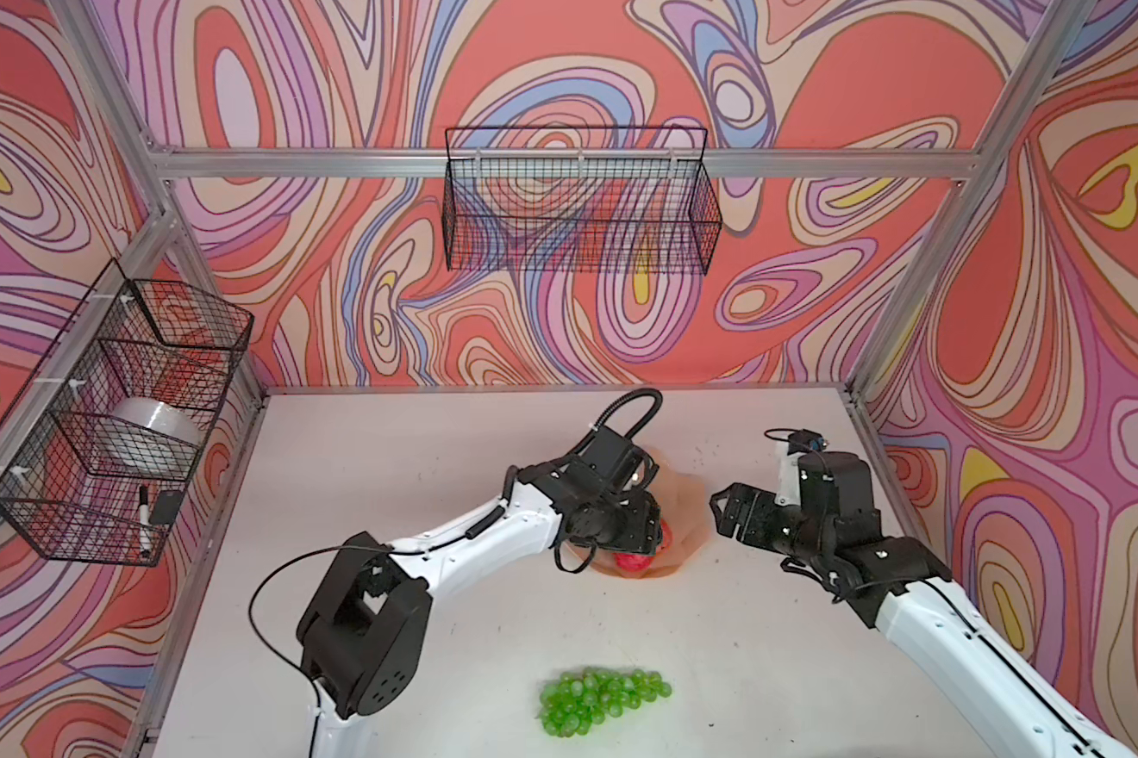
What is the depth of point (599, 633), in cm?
92.2
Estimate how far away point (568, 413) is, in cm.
72.0
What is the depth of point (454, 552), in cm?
54.3
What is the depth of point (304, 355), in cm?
120.5
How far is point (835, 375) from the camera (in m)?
1.290
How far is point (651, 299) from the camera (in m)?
1.143
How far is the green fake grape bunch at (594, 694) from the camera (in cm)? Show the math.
Opposite edges: (541, 719), (648, 669)
Physical size: about 15.6 cm
Apparent size = sqrt((648 - 541)^2 + (719 - 669)^2) = 118 px
Focal length: about 630 px
Depth = focal length * physical size / apparent size = 630 * 15.6 / 118 = 83.3 cm
